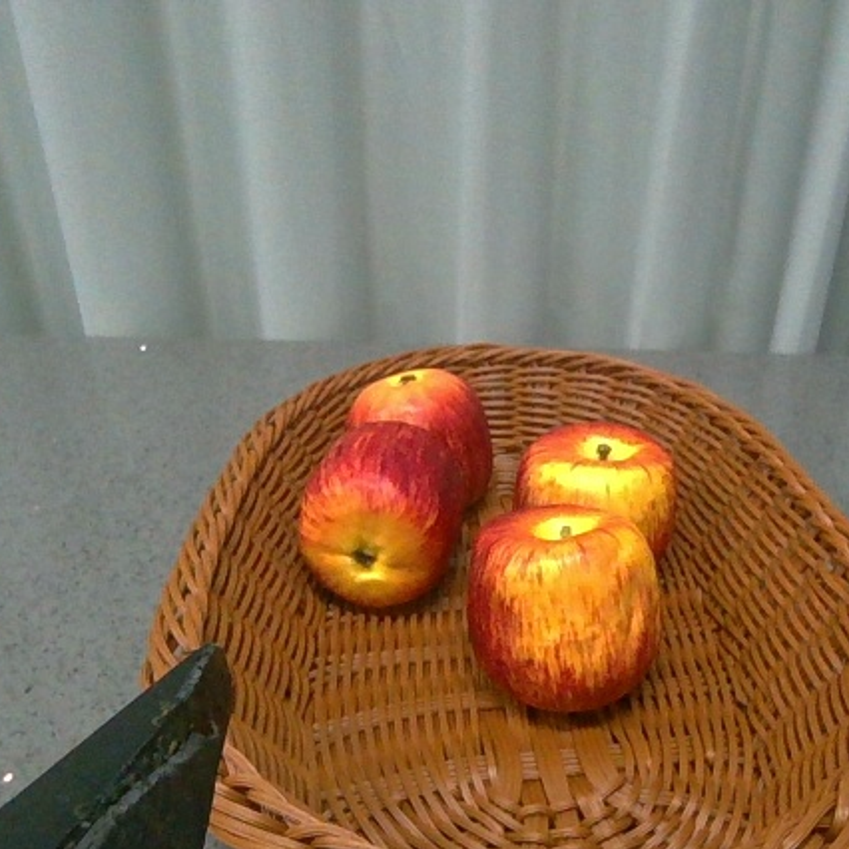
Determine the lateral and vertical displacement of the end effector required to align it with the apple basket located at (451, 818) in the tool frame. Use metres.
0.017 to the left, 0.141 down
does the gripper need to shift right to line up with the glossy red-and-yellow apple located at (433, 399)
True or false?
false
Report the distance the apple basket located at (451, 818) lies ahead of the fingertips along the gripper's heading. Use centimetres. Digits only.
8.4
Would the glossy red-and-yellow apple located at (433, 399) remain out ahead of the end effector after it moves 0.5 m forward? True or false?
false
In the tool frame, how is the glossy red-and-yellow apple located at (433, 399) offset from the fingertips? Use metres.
0.030 to the left, 0.077 down, 0.259 forward
